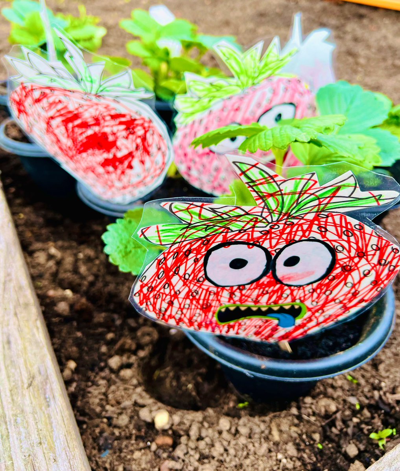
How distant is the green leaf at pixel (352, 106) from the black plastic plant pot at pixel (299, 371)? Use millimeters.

~209 millimeters

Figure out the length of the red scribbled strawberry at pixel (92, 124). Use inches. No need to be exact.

~6 inches

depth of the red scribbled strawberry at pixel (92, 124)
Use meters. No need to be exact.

~0.46 meters

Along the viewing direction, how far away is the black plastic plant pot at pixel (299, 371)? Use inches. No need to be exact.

~16 inches

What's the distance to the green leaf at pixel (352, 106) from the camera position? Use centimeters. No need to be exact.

~48 centimeters

